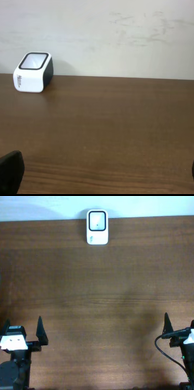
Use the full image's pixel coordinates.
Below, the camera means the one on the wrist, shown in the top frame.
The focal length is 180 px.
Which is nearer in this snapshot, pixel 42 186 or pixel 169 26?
pixel 42 186

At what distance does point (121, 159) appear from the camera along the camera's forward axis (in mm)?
307

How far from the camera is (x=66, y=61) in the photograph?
2.050ft

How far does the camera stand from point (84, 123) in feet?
1.313

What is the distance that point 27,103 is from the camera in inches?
19.02

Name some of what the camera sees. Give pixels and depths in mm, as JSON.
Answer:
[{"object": "scanner", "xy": [34, 71], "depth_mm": 515}]

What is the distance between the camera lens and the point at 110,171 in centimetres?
28.7

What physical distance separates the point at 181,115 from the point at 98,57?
0.328 meters

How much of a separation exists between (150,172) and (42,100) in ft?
1.118

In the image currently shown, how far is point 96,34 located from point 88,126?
32.1 cm

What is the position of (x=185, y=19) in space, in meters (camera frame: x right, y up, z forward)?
(0.264, 0.234, 0.505)

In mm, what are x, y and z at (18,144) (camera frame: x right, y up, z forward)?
(-152, -93, 349)

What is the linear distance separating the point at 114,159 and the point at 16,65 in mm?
529

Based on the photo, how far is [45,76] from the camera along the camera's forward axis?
53.4 cm

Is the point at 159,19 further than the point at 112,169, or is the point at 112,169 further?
the point at 159,19

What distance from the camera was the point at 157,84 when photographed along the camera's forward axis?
0.571 metres

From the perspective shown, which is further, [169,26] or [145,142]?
[169,26]

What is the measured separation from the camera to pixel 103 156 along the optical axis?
0.316 meters
